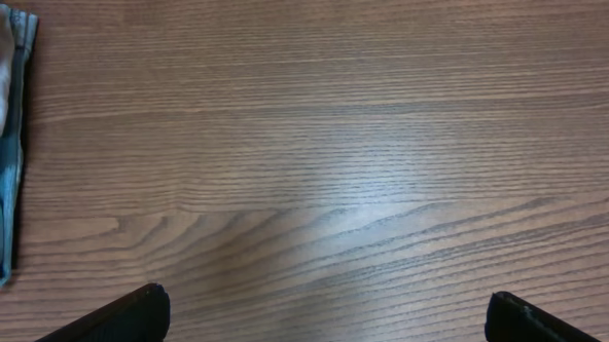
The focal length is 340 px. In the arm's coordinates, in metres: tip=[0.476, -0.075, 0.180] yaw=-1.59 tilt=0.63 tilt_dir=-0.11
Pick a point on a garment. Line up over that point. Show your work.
Garment: pixel (22, 21)
Where the gripper would land: (314, 263)
Gap right in the picture: about -0.250 m
Gap up in the picture: about 0.200 m
Picture right, in the arm's axes = (cos(yaw), sin(yaw)) = (cos(-1.59), sin(-1.59)) = (-0.019, -1.000)
Picture up, in the arm's axes = (-sin(yaw), cos(yaw)) = (1.000, -0.019)
Move = gap right * picture right + gap up * picture up = -0.250 * (-0.019, -1.000) + 0.200 * (1.000, -0.019) = (0.205, 0.246) m
Target = tip + move = (0.476, -0.075) + (0.205, 0.246) = (0.681, 0.171) m
Distance to move = sqrt(0.205^2 + 0.246^2) = 0.320 m
Already lined up (within 0.02 m)? 0.320 >= 0.02, so no
